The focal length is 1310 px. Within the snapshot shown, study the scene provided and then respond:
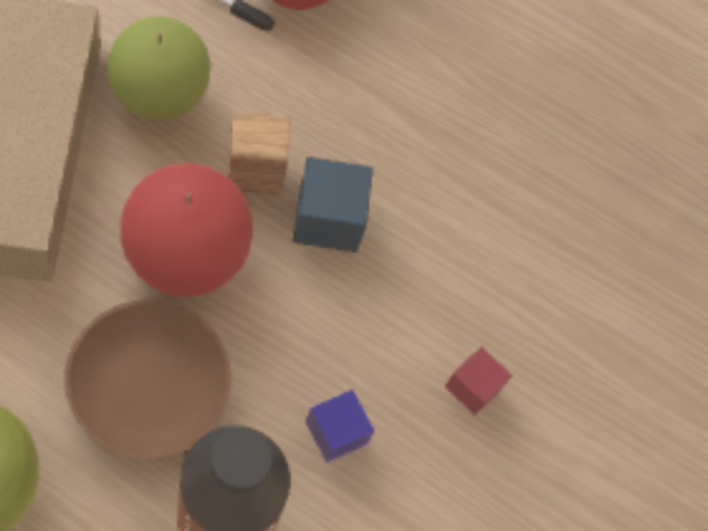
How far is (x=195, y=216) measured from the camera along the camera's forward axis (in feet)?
2.47

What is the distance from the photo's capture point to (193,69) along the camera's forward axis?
0.82 m

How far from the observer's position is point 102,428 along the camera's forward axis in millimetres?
760

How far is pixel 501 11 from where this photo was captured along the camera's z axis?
0.93 meters

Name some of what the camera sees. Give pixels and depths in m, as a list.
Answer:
- cube (340, 426): 0.764 m

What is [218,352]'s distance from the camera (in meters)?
0.78

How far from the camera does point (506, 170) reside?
0.88m

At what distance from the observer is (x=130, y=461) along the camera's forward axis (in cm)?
76.6

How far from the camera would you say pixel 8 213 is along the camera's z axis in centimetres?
76.5
